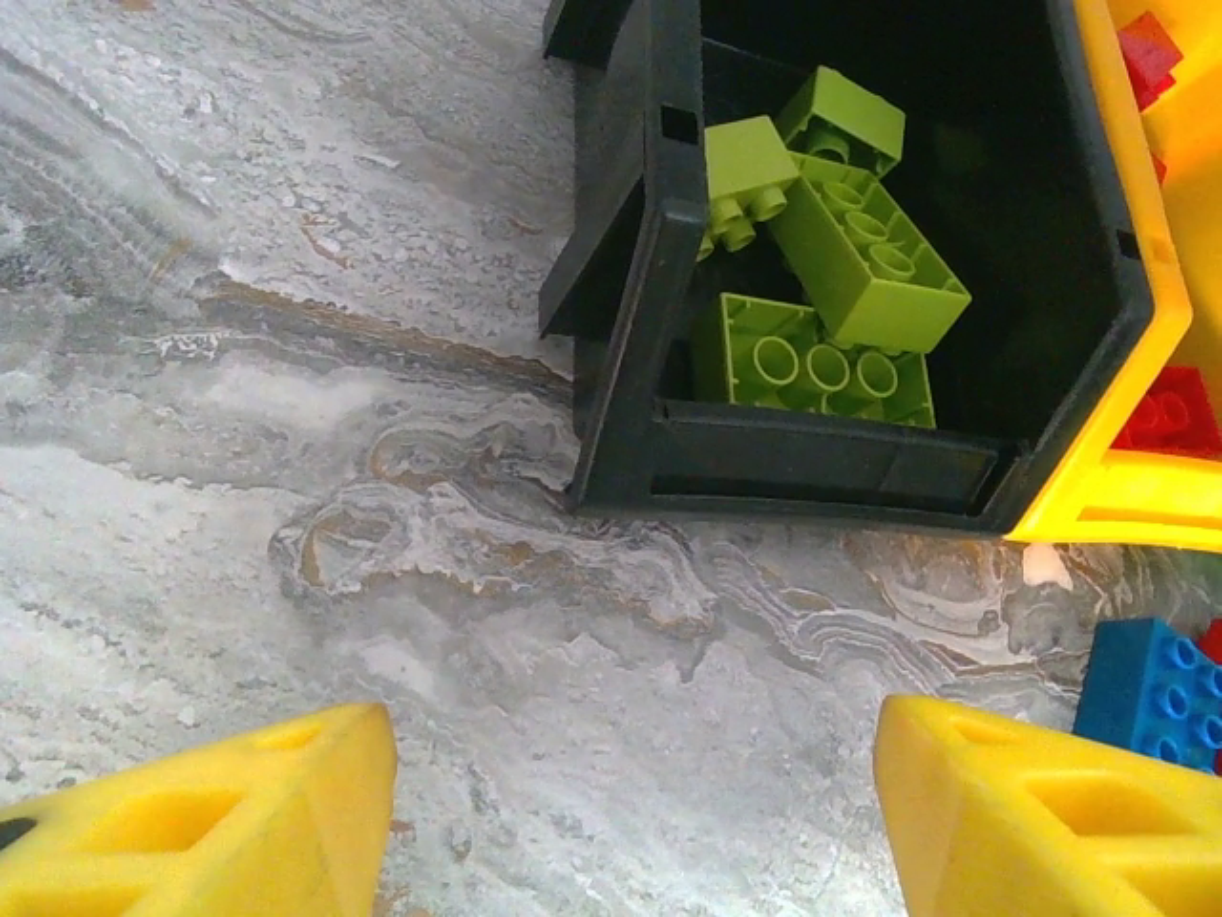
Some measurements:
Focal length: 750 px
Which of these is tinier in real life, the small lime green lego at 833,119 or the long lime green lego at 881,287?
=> The small lime green lego
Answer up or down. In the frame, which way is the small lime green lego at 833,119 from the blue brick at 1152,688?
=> Up
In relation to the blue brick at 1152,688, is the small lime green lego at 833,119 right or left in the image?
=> Left
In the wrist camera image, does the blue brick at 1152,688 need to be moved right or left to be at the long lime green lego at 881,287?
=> Left
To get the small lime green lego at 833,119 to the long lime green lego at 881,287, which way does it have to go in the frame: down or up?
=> Down
